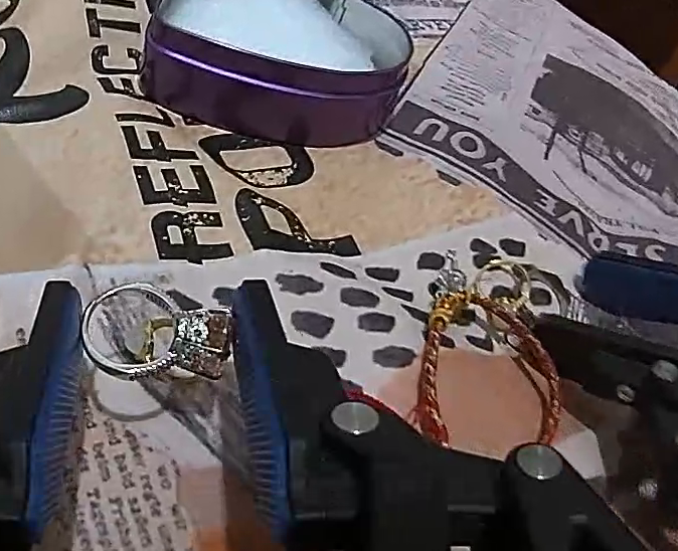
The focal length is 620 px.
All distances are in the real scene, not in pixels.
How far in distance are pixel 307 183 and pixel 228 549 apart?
0.422ft

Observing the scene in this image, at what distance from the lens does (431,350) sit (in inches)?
6.86

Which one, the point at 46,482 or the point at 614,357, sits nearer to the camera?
the point at 46,482

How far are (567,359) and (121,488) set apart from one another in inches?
5.09

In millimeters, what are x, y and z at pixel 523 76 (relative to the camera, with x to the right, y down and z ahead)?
(98, -94, 295)

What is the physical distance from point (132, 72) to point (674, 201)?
10.07 inches

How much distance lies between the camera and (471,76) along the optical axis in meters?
0.28

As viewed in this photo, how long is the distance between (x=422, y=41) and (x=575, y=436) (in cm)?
19.9

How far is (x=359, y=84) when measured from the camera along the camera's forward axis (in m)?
0.21

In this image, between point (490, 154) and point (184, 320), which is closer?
point (184, 320)

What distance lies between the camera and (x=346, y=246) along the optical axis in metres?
0.20

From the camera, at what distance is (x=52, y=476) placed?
76mm

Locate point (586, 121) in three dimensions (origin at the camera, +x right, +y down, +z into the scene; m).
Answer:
(0.128, -0.068, 0.287)

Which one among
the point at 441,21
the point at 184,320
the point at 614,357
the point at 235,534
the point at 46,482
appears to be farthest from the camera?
the point at 441,21

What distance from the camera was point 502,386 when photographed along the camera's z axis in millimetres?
175

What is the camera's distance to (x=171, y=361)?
14.3cm

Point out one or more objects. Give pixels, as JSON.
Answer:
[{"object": "stone-set ring", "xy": [159, 333]}, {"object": "purple heart-shaped tin", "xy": [275, 46]}, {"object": "bracelet", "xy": [491, 353]}]

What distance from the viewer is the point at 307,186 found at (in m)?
0.21
